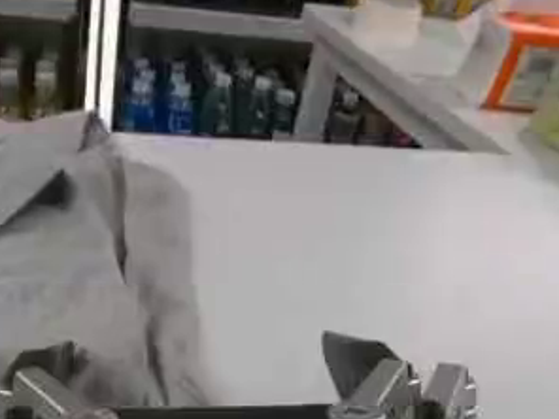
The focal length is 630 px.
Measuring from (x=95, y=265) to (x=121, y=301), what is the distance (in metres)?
0.03

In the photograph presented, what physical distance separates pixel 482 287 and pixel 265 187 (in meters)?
0.15

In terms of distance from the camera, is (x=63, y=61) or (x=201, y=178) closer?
(x=201, y=178)

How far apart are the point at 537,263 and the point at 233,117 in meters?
0.93

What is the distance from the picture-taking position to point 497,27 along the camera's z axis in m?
0.69

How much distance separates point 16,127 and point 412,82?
0.48 m

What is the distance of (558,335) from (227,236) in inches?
7.14

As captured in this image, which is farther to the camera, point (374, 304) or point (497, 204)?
point (497, 204)

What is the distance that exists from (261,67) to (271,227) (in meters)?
1.06

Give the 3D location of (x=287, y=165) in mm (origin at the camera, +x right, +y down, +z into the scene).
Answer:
(4, -32, 464)

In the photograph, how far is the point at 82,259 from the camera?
304 millimetres

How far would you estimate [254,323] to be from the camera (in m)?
0.29

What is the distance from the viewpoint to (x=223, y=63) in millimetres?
1323

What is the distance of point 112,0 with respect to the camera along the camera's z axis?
98.7cm

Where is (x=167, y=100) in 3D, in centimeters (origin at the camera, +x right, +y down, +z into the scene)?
(-22.4, -21.4, 122.0)

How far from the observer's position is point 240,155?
461mm

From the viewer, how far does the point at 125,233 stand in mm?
337

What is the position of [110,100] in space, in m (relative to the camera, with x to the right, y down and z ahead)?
(-0.296, -0.190, 1.066)

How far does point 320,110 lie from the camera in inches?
44.01

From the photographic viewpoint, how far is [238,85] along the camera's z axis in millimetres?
1260

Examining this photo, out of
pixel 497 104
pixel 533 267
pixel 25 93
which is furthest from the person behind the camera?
pixel 25 93

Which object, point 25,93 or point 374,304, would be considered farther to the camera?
point 25,93

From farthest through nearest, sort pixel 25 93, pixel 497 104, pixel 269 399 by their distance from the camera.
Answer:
1. pixel 25 93
2. pixel 497 104
3. pixel 269 399
